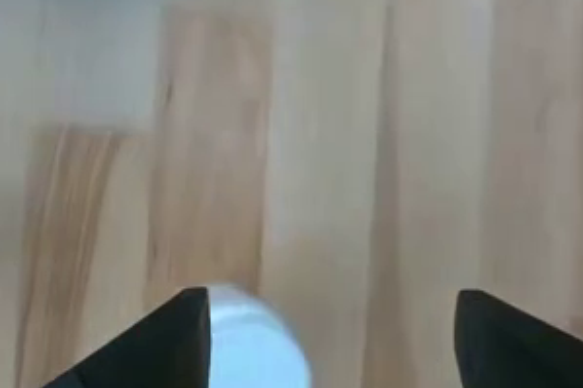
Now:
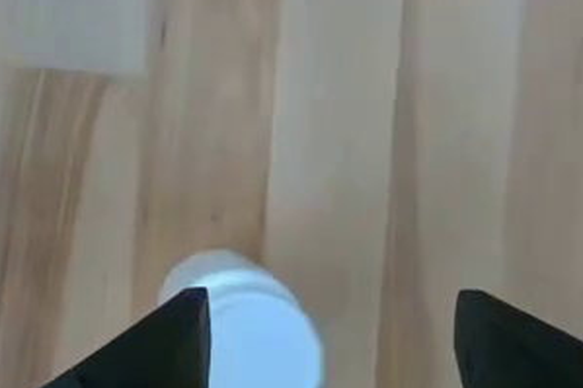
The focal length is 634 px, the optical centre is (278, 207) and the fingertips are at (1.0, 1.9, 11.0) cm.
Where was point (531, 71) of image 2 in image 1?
[499, 120]
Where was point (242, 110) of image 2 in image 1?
[239, 159]
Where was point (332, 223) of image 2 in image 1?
[321, 259]
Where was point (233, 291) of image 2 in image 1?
[231, 322]
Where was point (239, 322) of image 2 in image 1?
[237, 351]
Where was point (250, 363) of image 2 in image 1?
[247, 386]
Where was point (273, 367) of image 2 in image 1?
out of view
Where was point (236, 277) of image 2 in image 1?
[235, 309]
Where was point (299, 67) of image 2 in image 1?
[290, 122]
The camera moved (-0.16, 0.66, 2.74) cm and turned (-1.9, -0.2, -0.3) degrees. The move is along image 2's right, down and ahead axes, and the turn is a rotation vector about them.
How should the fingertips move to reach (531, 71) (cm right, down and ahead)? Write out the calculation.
Same point in image 1: (499, 120)
Lens distortion: small
Without the rotation = (499, 120) rotated by (1.9, 0.2, 0.3) degrees = (503, 100)
Parallax in y = 100 - 71 = 29 px
Pixels from centre = 100 - 207 = -107 px
Depth = (focal length * move down - pixels from centre * move ahead) / parallax = (634 * 0.66 - (-107) * 2.74) / 29 = (418.44 - (-293.18)) / 29 = 711.62 / 29 = 24.5 cm
Right of the camera = (x - centre x) * depth / focal length = (531 - 278) * 24.5 / 634 = 9.8 cm
Down from the camera = (y - centre y) * depth / focal length = (71 - 207) * 24.5 / 634 = -5.3 cm
From the fingertips = (right, down, depth) - fingertips = (9.8, -5.3, 24.5) - (1.0, 1.9, 11.0) = (8.8, -7.2, 13.5) cm
Between the fingers? no
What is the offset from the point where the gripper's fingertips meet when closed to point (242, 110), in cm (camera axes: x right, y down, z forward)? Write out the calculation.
Same point in image 1: (239, 159)
Lens distortion: small
Without the rotation = (239, 159) rotated by (1.9, 0.2, 0.3) degrees = (241, 138)
Parallax in y = 138 - 110 = 28 px
Pixels from centre = 138 - 207 = -69 px
Depth = (focal length * move down - pixels from centre * move ahead) / parallax = (634 * 0.66 - (-69) * 2.74) / 28 = (418.44 - (-189.06)) / 28 = 607.5 / 28 = 21.7 cm
Right of the camera = (x - centre x) * depth / focal length = (242 - 278) * 21.7 / 634 = -1.2 cm
Down from the camera = (y - centre y) * depth / focal length = (110 - 207) * 21.7 / 634 = -3.3 cm
From the fingertips = (right, down, depth) - fingertips = (-1.2, -3.3, 21.7) - (1.0, 1.9, 11.0) = (-2.2, -5.2, 10.7) cm
Between the fingers? no
